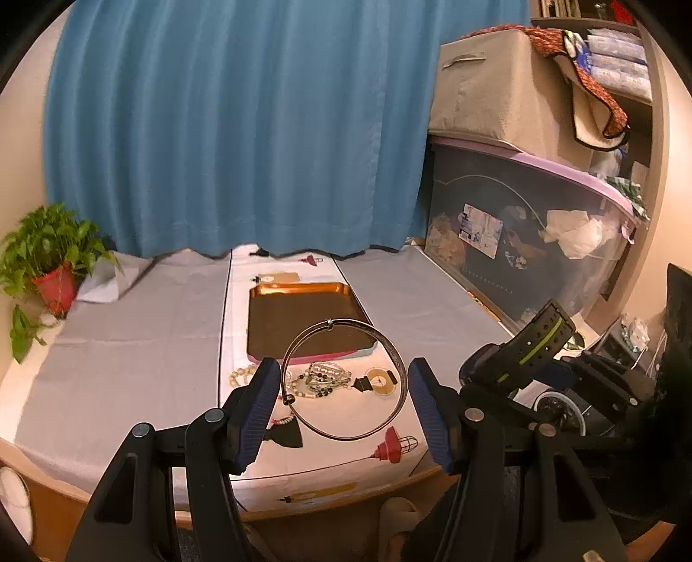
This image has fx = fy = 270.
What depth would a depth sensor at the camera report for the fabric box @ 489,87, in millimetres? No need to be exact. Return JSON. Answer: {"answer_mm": 408}
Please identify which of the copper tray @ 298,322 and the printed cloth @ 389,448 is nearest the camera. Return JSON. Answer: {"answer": "printed cloth"}
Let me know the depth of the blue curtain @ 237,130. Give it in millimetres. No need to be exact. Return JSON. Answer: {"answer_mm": 592}
